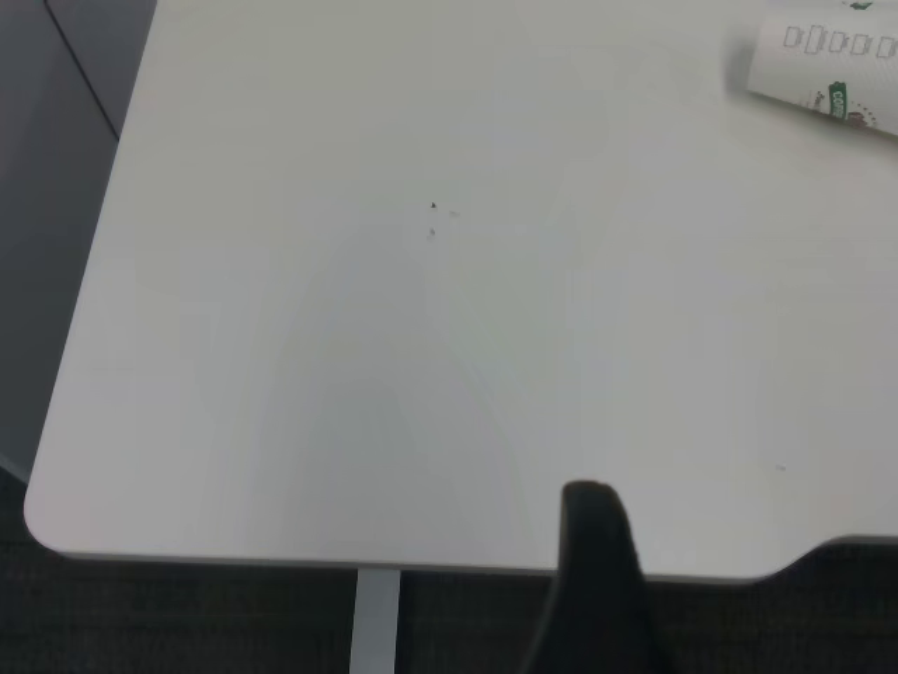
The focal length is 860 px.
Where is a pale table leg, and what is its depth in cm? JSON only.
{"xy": [375, 622], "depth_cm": 117.7}
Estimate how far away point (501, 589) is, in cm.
122.5
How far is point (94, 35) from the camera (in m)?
0.953
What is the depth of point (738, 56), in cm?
62.1
